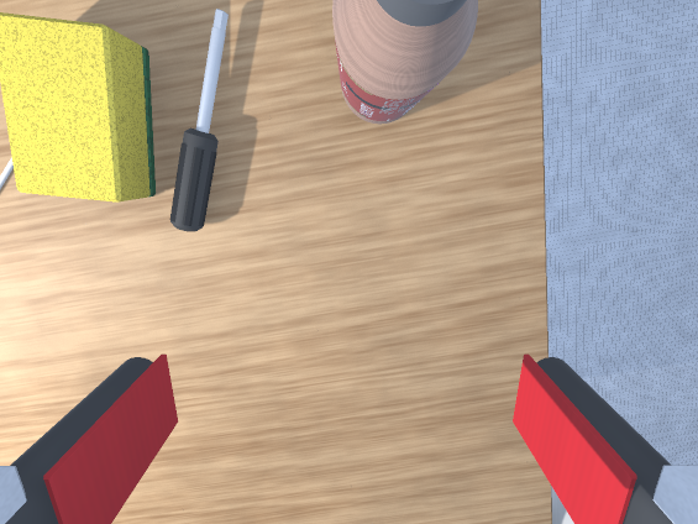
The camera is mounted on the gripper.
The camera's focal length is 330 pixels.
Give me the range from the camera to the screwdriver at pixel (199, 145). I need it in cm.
Depth: 20.2 cm.
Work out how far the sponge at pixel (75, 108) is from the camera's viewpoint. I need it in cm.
About 17.9 cm from the camera.
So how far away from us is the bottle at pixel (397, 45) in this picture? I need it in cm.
Looks like 9.9 cm.
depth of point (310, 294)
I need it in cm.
Depth: 25.1 cm.
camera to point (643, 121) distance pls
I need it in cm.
Roughly 100.7 cm from the viewpoint.
